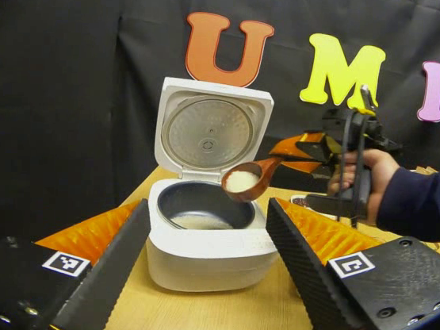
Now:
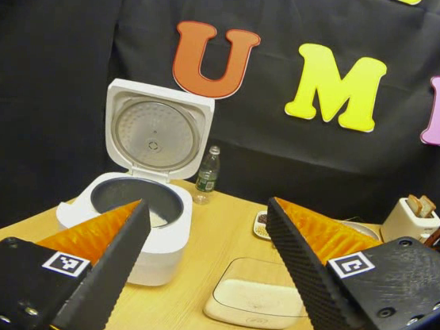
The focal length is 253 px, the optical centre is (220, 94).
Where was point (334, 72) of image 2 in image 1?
[342, 60]
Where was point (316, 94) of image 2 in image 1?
[327, 80]
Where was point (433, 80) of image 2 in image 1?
[424, 65]
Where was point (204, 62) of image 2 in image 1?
[219, 53]
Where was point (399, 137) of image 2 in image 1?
[398, 116]
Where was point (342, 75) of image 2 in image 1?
[349, 62]
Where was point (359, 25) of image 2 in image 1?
[361, 16]
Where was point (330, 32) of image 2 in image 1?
[336, 22]
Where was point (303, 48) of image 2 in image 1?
[313, 38]
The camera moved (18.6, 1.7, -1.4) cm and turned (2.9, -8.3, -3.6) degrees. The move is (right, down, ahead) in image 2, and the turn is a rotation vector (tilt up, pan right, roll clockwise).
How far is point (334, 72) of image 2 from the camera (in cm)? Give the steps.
Match in image 1: (342, 60)
Lens distortion: too large to triangulate
Depth by eye ≈ 80.1 cm
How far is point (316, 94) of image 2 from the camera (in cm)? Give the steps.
Match in image 1: (327, 80)
Lens distortion: too large to triangulate
Depth by eye ≈ 82.0 cm
